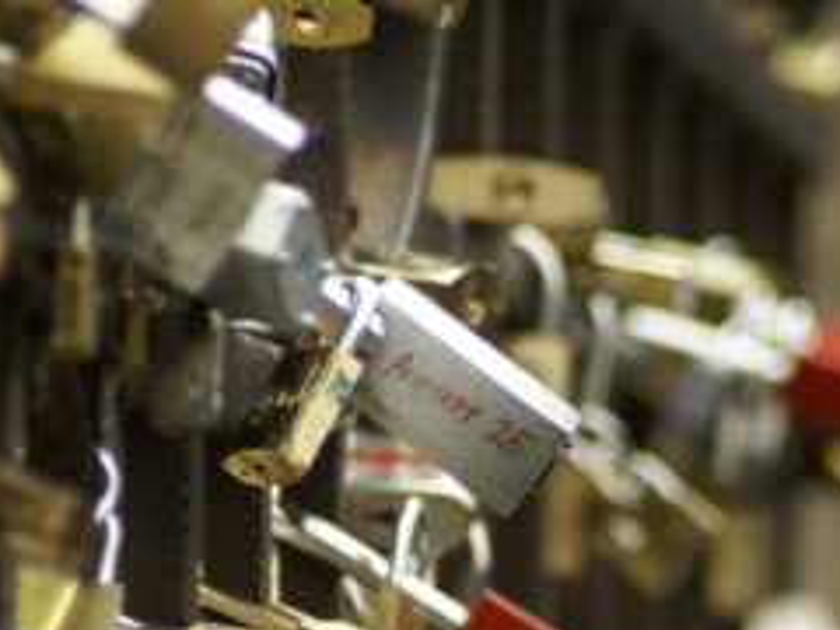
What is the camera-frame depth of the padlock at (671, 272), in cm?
345.0
